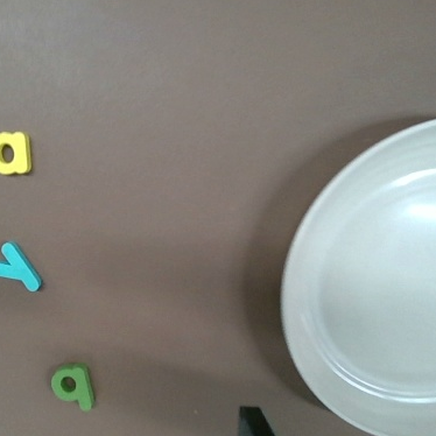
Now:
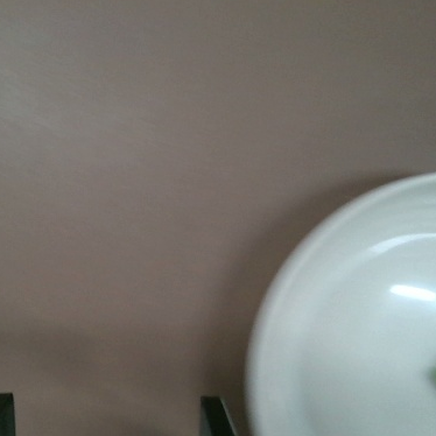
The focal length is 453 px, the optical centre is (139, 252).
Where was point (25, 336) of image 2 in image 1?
[91, 274]
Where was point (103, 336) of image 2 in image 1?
[156, 270]
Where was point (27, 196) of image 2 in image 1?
[83, 156]
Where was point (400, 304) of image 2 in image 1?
[411, 230]
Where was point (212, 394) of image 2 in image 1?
[249, 312]
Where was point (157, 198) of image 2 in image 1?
[197, 150]
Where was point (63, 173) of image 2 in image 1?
[113, 133]
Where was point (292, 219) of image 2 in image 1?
[316, 161]
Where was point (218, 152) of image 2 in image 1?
[250, 104]
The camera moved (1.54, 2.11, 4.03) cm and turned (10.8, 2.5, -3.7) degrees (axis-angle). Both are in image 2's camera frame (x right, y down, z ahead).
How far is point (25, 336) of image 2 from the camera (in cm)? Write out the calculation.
Match in image 1: (91, 274)
Lens distortion: small
With the camera's turn undone = (91, 274) rotated by (-10.8, -2.5, 3.7) degrees = (65, 358)
Parallax in x = 65 - 25 = 40 px
Pixels from centre = 65 - 139 = -74 px
Depth = (focal length * move right - pixels from centre * move ahead) / parallax = (453 * 1.54 - (-74) * 4.03) / 40 = (697.62 - (-298.22)) / 40 = 995.84 / 40 = 24.9 cm
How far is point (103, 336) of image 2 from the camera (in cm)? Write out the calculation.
Match in image 1: (156, 270)
Lens distortion: small
With the camera's turn undone = (156, 270) rotated by (-10.8, -2.5, 3.7) degrees = (132, 358)
Parallax in x = 132 - 103 = 29 px
Pixels from centre = 132 - 139 = -7 px
Depth = (focal length * move right - pixels from centre * move ahead) / parallax = (453 * 1.54 - (-7) * 4.03) / 29 = (697.62 - (-28.21)) / 29 = 725.83 / 29 = 25.0 cm
